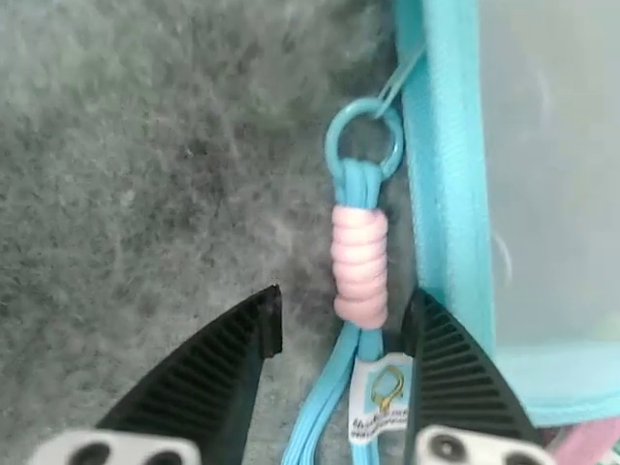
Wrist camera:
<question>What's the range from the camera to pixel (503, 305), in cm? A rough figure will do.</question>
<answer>14 cm</answer>
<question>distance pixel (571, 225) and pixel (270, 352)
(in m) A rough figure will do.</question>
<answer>0.10 m</answer>
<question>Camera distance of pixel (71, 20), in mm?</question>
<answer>108 mm</answer>
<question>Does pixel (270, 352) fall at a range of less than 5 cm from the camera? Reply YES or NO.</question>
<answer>NO</answer>
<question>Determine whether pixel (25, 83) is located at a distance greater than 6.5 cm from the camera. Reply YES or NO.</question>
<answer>YES</answer>
